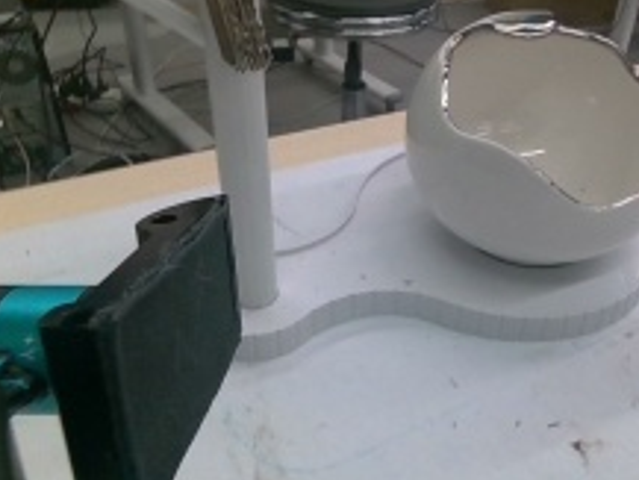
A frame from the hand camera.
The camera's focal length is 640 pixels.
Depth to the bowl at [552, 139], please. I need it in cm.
34.4 cm.

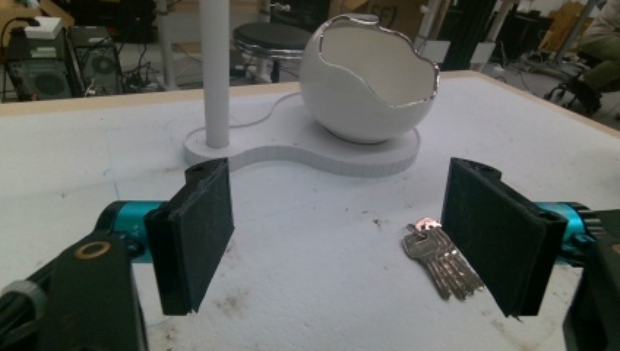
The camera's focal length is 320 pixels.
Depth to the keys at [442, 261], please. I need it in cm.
22.6 cm.

